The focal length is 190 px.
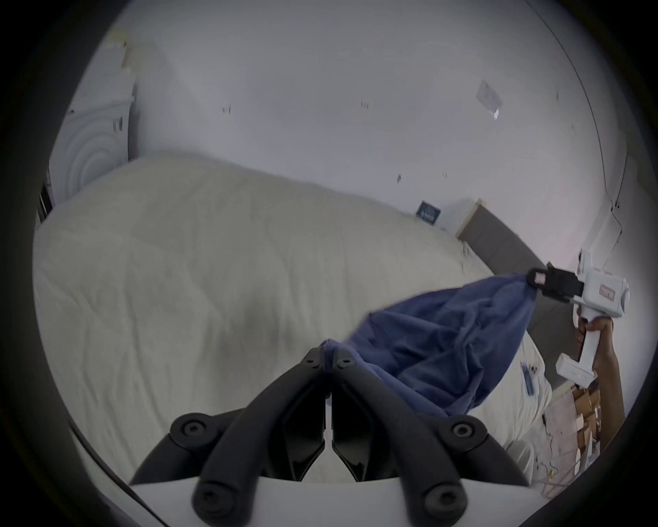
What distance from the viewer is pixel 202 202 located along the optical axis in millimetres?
478

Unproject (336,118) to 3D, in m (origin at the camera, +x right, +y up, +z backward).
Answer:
(0.031, 0.702, -0.766)

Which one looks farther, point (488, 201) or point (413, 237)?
point (488, 201)

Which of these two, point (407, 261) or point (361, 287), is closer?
point (361, 287)

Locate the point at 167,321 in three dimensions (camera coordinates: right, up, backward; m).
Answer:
(-0.261, -0.092, -0.232)

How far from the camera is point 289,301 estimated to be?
0.359 m

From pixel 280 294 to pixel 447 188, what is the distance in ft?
3.946

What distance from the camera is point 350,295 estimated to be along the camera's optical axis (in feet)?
1.400

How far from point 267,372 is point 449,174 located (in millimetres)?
1306

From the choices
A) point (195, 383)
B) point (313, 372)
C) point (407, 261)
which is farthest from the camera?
point (407, 261)

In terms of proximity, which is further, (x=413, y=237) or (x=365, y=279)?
(x=413, y=237)

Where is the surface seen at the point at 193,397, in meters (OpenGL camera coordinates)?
(-0.184, -0.181, -0.179)

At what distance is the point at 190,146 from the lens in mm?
745

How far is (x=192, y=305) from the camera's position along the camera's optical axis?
0.273 m

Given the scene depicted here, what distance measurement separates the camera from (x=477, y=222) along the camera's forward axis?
100.8 centimetres

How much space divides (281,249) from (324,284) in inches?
5.36

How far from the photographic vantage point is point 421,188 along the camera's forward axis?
3.398 ft

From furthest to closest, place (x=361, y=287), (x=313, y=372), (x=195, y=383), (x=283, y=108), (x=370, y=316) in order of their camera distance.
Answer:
(x=283, y=108), (x=361, y=287), (x=370, y=316), (x=195, y=383), (x=313, y=372)

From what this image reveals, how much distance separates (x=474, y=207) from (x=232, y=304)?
4.756 feet

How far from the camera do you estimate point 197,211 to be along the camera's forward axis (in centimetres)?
44.1

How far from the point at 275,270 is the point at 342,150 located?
2.554ft

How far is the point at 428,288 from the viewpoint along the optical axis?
0.562 metres

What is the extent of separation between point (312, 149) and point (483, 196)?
121.0 cm
